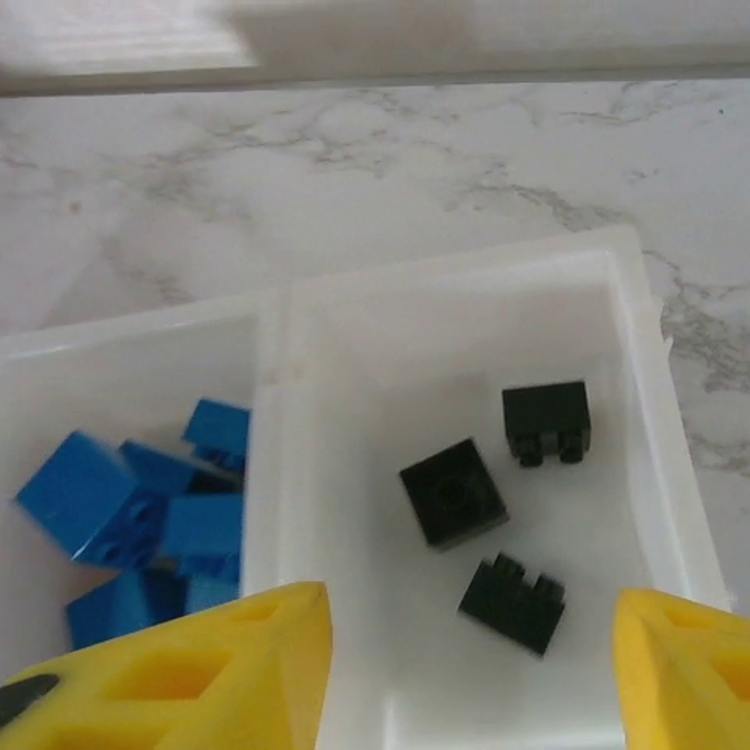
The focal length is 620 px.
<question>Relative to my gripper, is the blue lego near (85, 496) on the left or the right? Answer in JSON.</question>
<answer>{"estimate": "left"}</answer>
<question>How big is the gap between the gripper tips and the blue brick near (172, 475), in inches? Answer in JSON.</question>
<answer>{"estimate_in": 7.5}</answer>
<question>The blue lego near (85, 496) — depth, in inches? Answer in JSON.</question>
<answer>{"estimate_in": 8.3}</answer>
